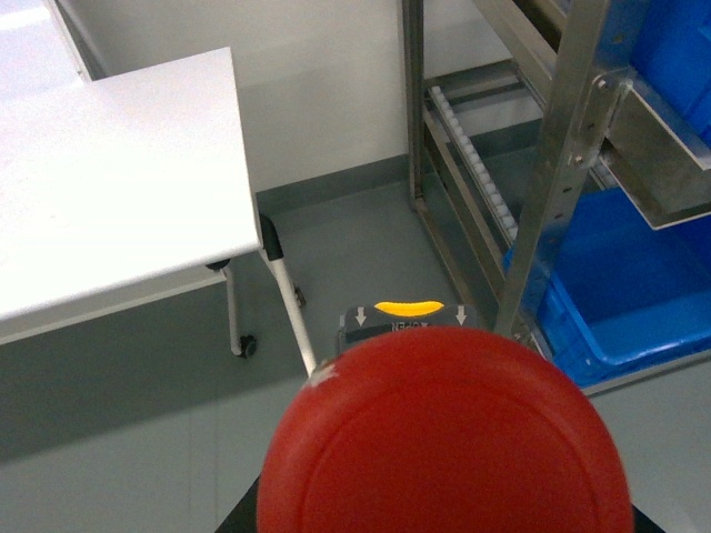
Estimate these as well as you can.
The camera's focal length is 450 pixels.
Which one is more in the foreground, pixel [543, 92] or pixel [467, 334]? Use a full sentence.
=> Between pixel [543, 92] and pixel [467, 334], the one more in the foreground is pixel [467, 334].
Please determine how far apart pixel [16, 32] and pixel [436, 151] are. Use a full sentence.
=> Pixel [16, 32] and pixel [436, 151] sit about 87.7 cm from each other.
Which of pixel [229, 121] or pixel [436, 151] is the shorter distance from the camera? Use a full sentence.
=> Of pixel [229, 121] and pixel [436, 151], nearest the camera position is pixel [229, 121].
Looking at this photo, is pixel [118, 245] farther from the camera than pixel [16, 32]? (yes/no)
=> no
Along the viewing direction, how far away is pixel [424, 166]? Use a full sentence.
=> The camera sees pixel [424, 166] at a depth of 129.7 cm.
